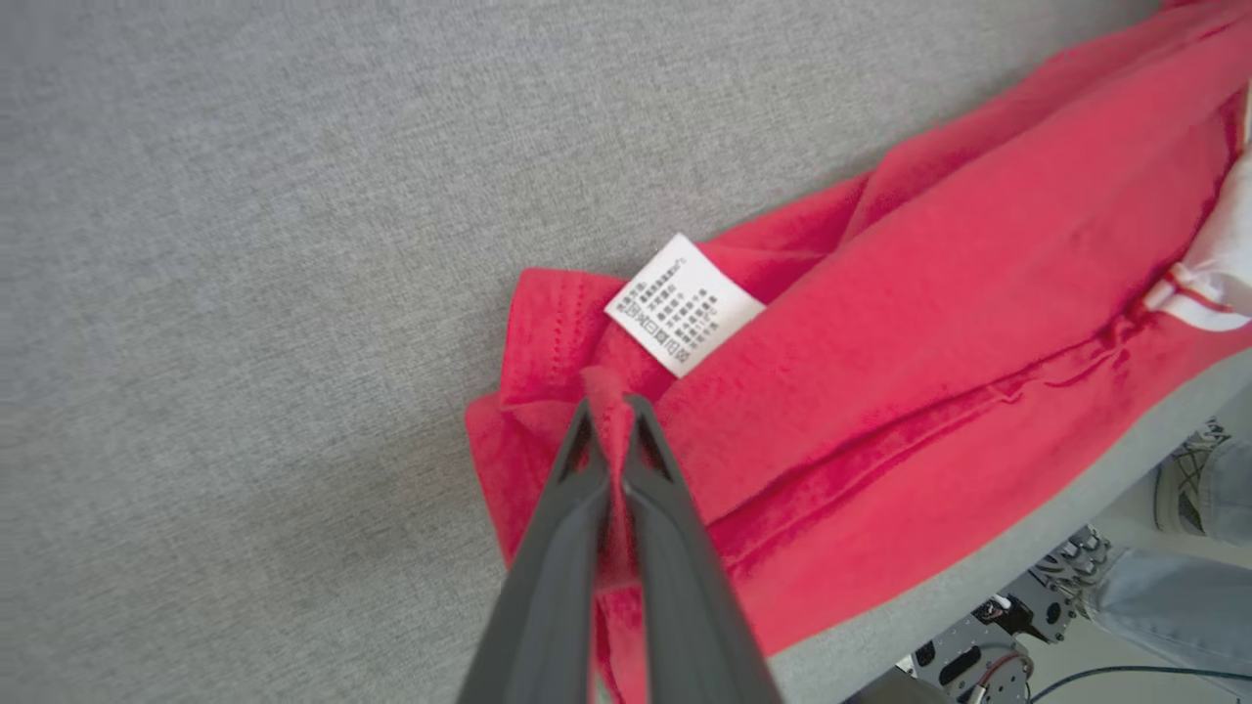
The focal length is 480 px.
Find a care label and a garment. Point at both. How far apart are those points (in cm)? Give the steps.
Care label: pixel (683, 304), depth ≈ 13.2 cm
Garment: pixel (929, 292), depth ≈ 14.7 cm
Difference in the image plane ≈ 7.9 cm
Depth difference = 14.7 - 13.2 = 1.5 cm
Total distance = √(difference in the image plane² + depth difference²) = √(7.9² + 1.5²) = 8.0 cm
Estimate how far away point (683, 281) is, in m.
0.13
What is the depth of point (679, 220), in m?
0.15
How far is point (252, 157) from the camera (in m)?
0.12
